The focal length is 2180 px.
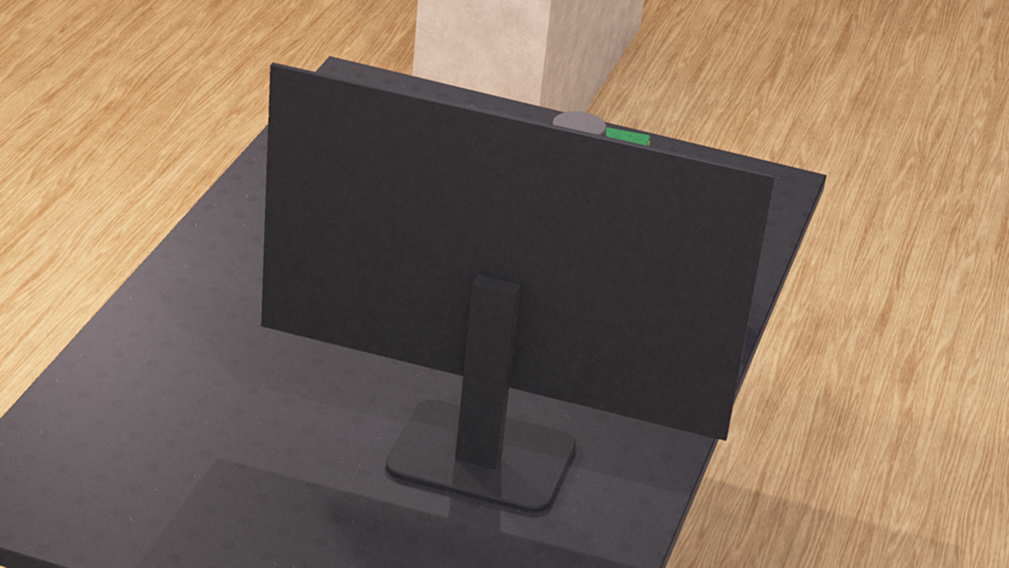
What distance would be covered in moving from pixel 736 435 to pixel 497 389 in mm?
1334

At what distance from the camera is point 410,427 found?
9.346ft

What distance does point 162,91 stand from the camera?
190.88 inches

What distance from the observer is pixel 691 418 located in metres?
2.696

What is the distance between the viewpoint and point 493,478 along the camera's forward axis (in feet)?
9.109

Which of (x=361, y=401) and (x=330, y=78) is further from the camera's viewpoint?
(x=361, y=401)

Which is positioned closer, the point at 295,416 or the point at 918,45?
the point at 295,416

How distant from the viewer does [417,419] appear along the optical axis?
2.866m

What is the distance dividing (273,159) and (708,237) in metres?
0.544

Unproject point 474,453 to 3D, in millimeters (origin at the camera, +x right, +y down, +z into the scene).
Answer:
(-38, 216, 2787)

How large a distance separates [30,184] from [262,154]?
47.79 inches

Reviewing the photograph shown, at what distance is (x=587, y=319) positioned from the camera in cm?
266.4

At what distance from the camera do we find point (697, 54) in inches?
205.92

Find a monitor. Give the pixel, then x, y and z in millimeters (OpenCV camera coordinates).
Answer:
(507, 270), at (3, -16, 2661)

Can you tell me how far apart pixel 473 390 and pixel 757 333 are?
562 millimetres

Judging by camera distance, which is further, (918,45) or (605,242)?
(918,45)

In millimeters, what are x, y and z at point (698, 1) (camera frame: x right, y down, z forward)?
(488, -710, 5477)

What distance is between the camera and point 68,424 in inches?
110.52
